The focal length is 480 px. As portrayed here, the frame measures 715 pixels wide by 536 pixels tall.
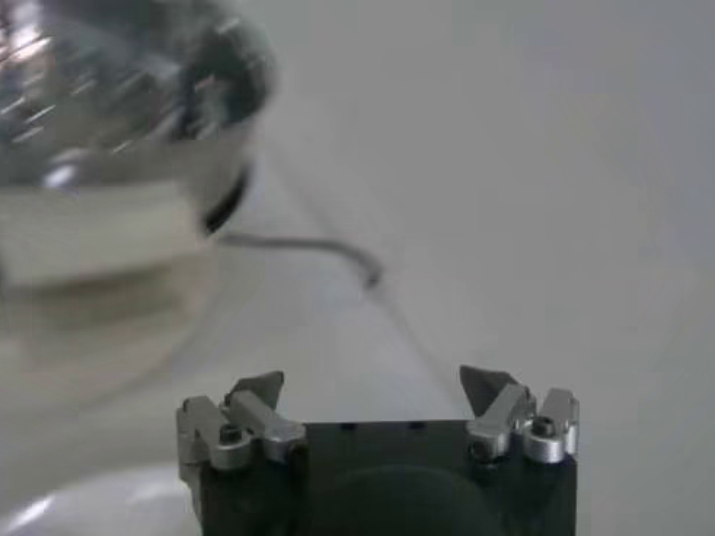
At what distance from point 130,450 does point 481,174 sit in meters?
0.356

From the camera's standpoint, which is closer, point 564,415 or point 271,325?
point 564,415

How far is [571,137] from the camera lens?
1.278 ft

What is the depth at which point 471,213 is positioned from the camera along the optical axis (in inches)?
16.95

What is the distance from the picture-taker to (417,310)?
0.485 m

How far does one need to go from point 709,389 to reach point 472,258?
20.0 centimetres

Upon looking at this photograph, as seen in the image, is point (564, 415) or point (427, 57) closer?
point (564, 415)

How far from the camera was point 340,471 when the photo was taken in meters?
0.137

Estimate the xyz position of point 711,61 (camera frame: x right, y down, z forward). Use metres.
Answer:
(0.259, -0.151, 0.348)

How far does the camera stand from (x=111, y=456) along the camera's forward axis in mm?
332

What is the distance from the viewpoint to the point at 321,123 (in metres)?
0.536

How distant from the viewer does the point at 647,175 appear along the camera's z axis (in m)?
0.362

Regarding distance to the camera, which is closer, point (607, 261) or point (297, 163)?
point (607, 261)

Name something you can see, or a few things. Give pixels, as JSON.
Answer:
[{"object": "thin cable", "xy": [312, 243]}]

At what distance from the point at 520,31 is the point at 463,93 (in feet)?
0.221

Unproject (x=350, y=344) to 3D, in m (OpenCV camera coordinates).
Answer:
(-0.007, 0.076, 0.476)

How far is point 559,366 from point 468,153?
19.9cm

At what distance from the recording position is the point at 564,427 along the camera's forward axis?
0.494 feet
